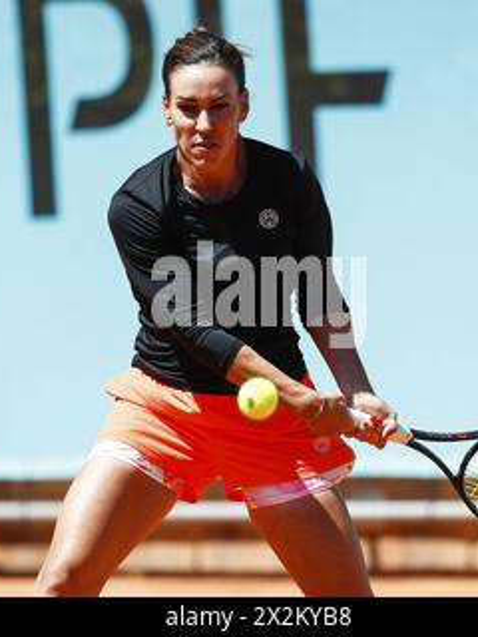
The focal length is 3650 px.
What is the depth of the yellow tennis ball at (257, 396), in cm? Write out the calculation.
Endpoints: (257, 377), (257, 420)
Physical size ≈ 8.8 cm
Apparent size = 420 - 377 = 43 px
Depth = focal length · physical size / apparent size = 3650 · 8.8 / 43 = 747.0 cm
